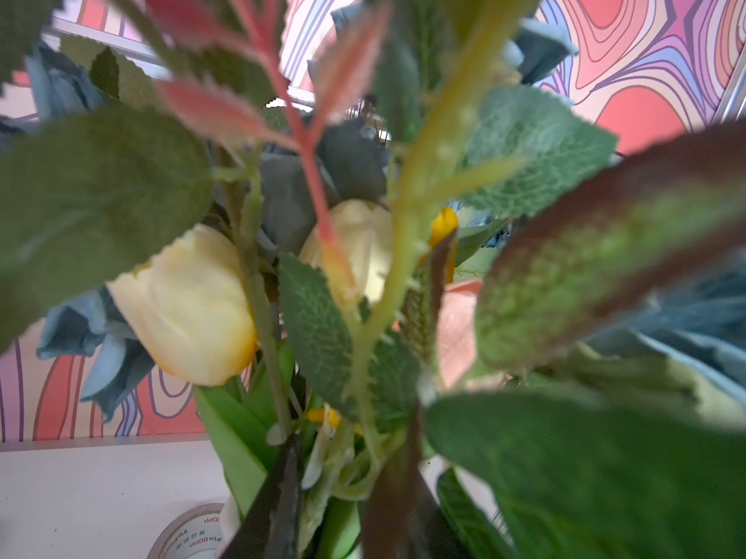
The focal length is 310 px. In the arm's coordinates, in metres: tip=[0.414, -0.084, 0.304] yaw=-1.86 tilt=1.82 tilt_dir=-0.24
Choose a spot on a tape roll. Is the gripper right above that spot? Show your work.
Tape roll: at (191, 532)
Going straight down, the gripper lands: below the image
Error right in the image ≈ -0.102 m
Error up in the image ≈ 0.168 m
Image right, in the arm's axes = (cos(yaw), sin(yaw)) = (cos(-1.86), sin(-1.86)) = (-0.285, -0.958)
Image up, in the arm's axes = (-sin(yaw), cos(yaw)) = (0.958, -0.285)
Move = error right × image right + error up × image up = -0.102 × (-0.285, -0.958) + 0.168 × (0.958, -0.285) = (0.190, 0.050) m
New position = tip + move = (0.414, -0.084) + (0.190, 0.050) = (0.604, -0.034) m
Distance to move = √(0.190² + 0.050²) = 0.196 m
Lined up (within 0.02 m)? 0.196 ≥ 0.02, so no
